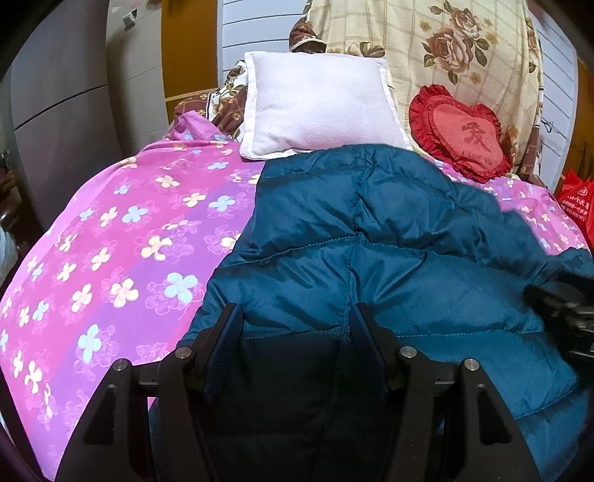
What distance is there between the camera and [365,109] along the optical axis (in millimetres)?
450

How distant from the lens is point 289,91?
1.446ft

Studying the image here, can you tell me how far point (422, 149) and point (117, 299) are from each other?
2.766 feet

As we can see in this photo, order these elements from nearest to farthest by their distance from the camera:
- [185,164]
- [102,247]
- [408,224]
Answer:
[408,224]
[102,247]
[185,164]

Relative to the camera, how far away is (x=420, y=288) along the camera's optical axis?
11.3cm

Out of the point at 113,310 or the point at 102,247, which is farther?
the point at 102,247

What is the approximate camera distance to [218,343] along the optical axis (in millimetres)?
80

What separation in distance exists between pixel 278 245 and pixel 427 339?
0.340 feet

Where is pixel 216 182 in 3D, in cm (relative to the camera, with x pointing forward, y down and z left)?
(36.1, -11.2, 13.8)

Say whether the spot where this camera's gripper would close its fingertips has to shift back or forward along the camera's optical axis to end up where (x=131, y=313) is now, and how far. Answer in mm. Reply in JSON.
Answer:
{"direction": "forward", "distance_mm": 43}

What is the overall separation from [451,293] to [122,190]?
1.591 ft

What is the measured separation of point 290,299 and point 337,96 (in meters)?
0.507

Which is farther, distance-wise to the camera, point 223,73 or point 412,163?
point 223,73

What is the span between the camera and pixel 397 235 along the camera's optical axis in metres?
0.126

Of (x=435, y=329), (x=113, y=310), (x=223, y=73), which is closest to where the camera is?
(x=435, y=329)

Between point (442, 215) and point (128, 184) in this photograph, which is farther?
point (128, 184)

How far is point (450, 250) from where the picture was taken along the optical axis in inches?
4.83

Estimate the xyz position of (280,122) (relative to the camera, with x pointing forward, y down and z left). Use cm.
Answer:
(43.5, -27.0, 3.7)

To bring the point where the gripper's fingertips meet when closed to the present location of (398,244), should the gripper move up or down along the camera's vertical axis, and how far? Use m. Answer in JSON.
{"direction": "up", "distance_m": 0.037}

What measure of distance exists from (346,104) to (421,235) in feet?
1.496

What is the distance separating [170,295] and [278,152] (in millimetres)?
363

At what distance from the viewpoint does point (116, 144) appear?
31.48 inches

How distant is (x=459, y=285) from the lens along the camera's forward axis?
109 mm

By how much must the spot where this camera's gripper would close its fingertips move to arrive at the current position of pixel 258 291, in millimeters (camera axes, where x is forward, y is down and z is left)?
(-5, -10, 21)

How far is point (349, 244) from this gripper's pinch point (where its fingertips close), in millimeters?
48

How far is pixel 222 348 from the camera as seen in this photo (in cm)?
8.1

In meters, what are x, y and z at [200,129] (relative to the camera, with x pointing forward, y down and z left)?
(0.518, -0.323, 0.263)
